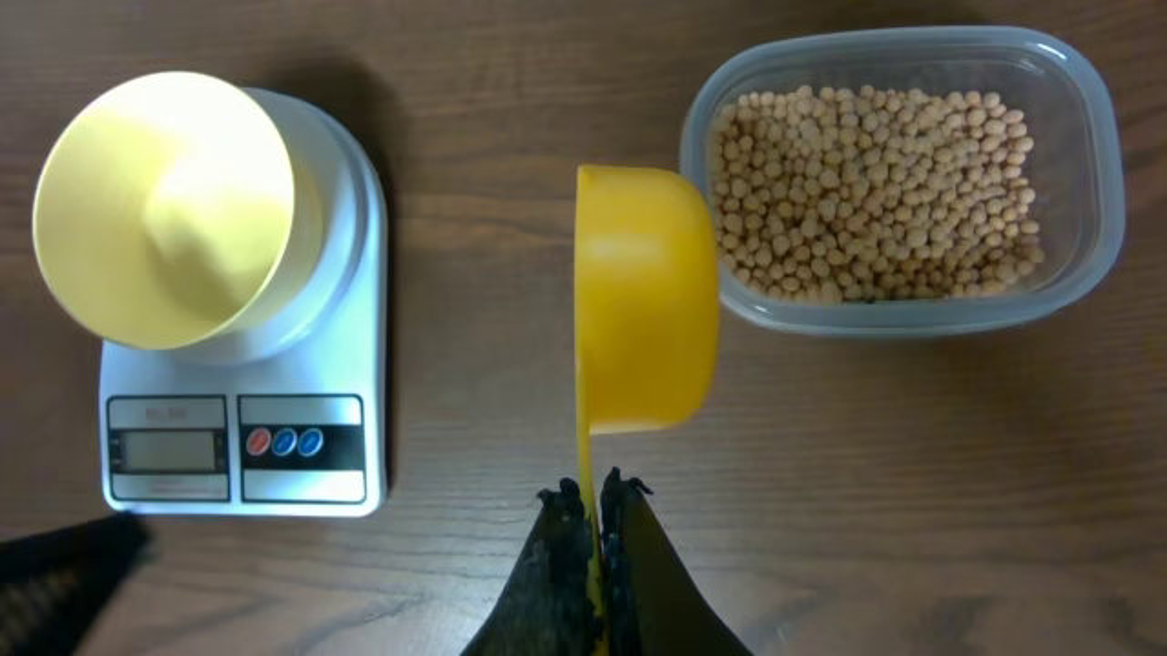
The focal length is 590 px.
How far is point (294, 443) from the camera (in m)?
0.297
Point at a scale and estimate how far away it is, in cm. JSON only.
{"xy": [241, 416], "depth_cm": 30.0}
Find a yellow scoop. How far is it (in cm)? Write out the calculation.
Location: (646, 254)
Edges: (577, 350), (713, 350)
Span in pixels = 713 - 577 = 136 px
True span: about 2.5 cm
Depth = focal length * true span / span in pixels = 590 * 2.5 / 136 = 10.8 cm
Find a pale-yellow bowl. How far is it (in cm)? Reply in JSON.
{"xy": [175, 215], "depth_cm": 28.8}
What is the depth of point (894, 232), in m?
0.246
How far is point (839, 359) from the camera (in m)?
0.294
